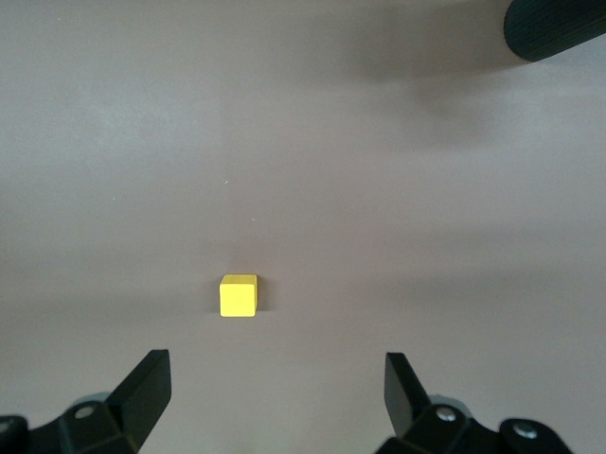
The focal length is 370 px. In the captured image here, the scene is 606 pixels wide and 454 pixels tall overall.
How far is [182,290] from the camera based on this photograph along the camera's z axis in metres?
0.575

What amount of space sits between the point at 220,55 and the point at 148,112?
0.131 m

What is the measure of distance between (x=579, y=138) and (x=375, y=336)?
0.422 metres

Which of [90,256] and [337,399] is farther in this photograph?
[337,399]

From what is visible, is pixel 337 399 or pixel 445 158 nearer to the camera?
pixel 445 158

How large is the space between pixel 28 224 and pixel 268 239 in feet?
1.206

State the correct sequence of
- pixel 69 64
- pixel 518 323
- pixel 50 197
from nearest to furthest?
pixel 69 64, pixel 50 197, pixel 518 323

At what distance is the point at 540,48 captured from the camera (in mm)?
459

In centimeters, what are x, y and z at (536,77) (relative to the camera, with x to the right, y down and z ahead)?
(32.6, -21.4, 51.3)

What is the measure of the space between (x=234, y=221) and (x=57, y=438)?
46.1 cm

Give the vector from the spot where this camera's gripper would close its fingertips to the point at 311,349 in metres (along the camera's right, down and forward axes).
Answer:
(0.021, 0.137, 0.430)

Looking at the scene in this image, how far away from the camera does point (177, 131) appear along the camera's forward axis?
528mm

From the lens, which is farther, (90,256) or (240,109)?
(90,256)

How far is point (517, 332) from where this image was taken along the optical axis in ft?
1.925

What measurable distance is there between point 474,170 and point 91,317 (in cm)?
63.8

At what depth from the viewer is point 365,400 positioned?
0.612m

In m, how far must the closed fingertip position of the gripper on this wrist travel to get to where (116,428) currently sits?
0.072

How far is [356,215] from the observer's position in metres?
0.551

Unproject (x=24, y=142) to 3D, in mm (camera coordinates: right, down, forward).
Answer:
(-412, -126, 531)

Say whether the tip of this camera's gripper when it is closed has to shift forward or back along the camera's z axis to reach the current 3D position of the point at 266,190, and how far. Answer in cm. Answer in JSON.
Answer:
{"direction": "forward", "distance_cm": 38.1}

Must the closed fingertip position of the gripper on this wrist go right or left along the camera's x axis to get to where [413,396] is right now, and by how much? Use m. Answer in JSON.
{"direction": "right", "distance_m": 0.045}

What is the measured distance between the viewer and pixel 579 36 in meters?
0.397

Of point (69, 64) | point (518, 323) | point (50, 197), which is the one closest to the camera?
point (69, 64)

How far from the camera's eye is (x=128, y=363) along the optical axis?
0.600 meters

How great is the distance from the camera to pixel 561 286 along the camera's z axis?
57.2 cm

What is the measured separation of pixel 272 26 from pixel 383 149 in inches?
9.08

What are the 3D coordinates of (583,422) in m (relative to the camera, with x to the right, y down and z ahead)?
(0.472, 0.329, 0.617)
